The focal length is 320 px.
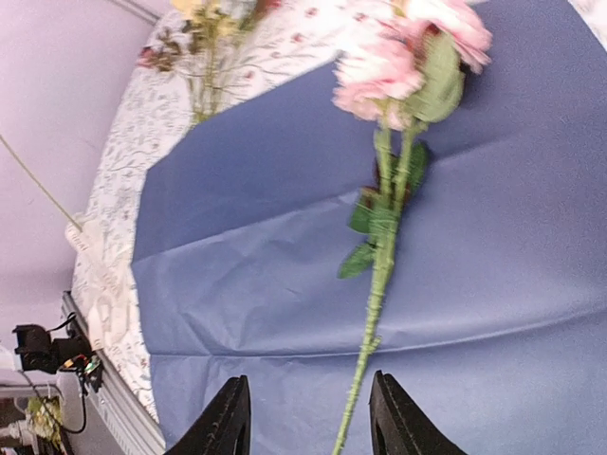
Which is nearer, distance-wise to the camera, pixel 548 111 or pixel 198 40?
pixel 548 111

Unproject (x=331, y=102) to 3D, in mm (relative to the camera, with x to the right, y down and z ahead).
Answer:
(24, -114, 284)

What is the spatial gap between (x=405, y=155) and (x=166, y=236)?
10.69 inches

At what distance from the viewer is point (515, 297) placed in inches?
6.89

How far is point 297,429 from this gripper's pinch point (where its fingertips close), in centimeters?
19.4

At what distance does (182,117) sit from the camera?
1.411 feet

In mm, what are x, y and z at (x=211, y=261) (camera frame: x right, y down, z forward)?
(-94, 35, 314)

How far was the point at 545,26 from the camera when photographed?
178 millimetres

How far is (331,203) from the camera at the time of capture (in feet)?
0.86

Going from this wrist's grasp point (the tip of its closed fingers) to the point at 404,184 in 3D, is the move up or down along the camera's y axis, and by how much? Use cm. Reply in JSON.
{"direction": "up", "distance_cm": 8.1}

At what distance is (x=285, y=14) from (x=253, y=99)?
0.426 feet

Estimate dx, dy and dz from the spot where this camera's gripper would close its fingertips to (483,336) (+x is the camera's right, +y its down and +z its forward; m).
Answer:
(0.115, 0.020, 0.089)

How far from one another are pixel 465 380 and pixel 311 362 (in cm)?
12.2

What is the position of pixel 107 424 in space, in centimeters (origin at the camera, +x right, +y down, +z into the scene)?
(-36.6, 36.7, 44.3)

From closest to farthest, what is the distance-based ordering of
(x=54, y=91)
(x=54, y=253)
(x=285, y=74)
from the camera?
(x=285, y=74) → (x=54, y=91) → (x=54, y=253)

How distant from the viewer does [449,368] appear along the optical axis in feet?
0.62

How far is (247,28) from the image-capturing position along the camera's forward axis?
0.38 metres

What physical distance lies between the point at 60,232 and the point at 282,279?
0.67 metres

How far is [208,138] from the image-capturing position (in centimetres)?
35.7

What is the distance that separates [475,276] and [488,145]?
0.303 feet

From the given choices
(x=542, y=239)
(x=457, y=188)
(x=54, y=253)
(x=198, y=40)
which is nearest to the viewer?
(x=542, y=239)

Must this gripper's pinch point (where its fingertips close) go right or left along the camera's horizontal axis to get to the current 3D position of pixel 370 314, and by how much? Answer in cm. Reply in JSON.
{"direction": "right", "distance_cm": 4.4}

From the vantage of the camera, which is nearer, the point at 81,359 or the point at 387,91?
the point at 387,91

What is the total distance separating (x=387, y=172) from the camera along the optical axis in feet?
0.73

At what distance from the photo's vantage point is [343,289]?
244 millimetres

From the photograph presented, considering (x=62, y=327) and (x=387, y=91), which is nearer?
(x=387, y=91)

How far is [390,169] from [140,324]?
351mm
